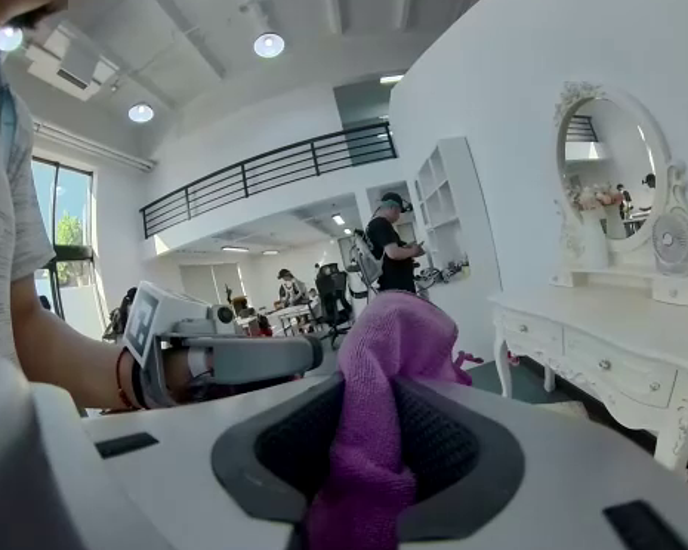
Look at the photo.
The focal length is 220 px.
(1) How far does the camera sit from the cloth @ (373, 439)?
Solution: 3.6 inches.
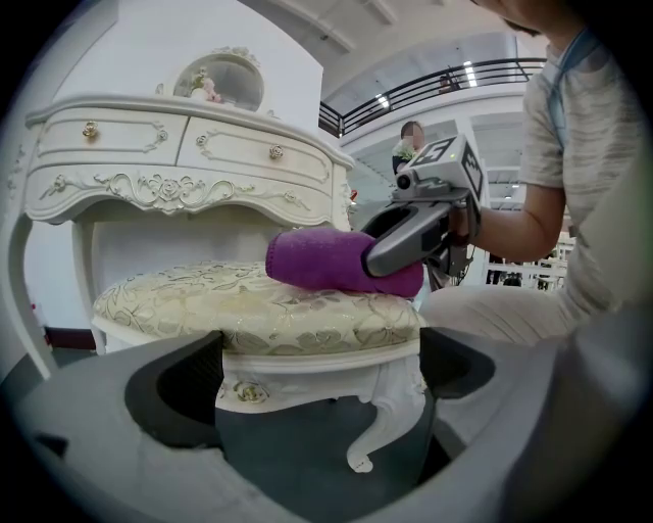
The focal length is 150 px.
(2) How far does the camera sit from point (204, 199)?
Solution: 9.5 inches.
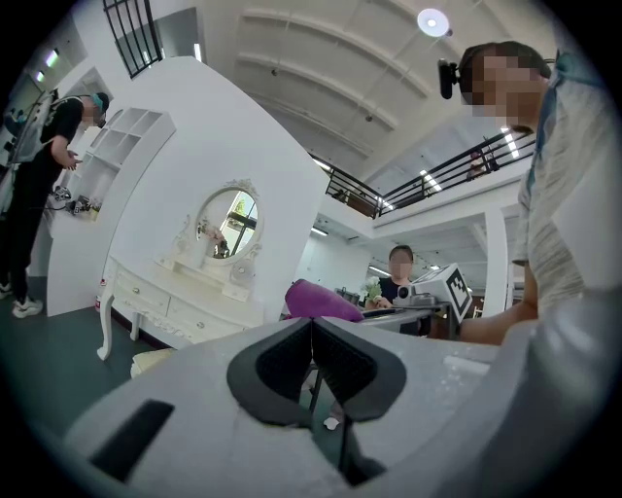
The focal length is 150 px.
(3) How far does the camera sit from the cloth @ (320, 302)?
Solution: 5.6 inches.
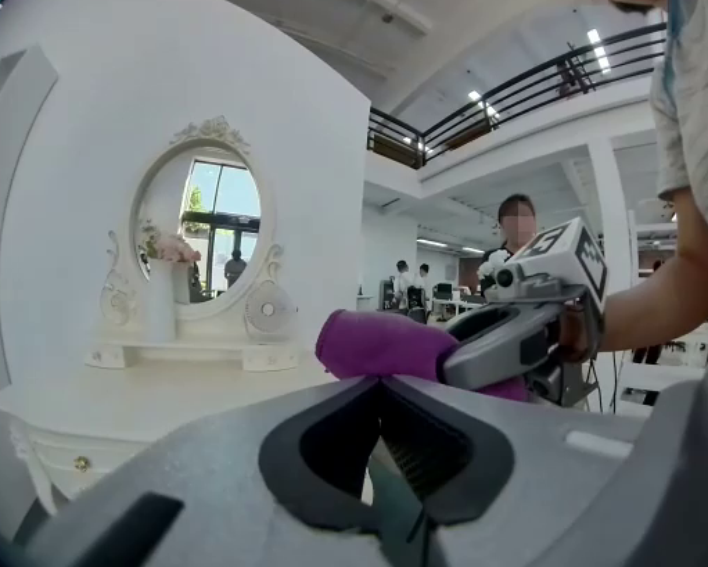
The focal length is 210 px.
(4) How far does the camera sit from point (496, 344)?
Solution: 4.2 inches.
